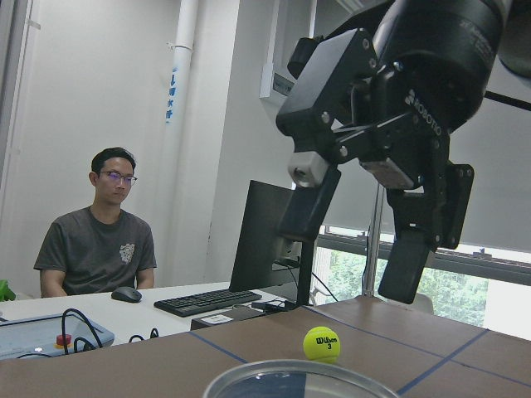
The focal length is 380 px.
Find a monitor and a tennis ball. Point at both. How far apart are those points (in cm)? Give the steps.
Monitor: at (268, 261), depth ≈ 117.6 cm
Tennis ball: at (321, 344), depth ≈ 69.4 cm
Offset across the image ≈ 11.8 cm
Depth offset = 117.6 - 69.4 = 48.2 cm
Total distance = √(offset across the image² + depth offset²) = √(11.8² + 48.2²) = 49.6 cm
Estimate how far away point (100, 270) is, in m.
1.632
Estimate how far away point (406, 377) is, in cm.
70.3
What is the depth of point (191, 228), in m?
2.481
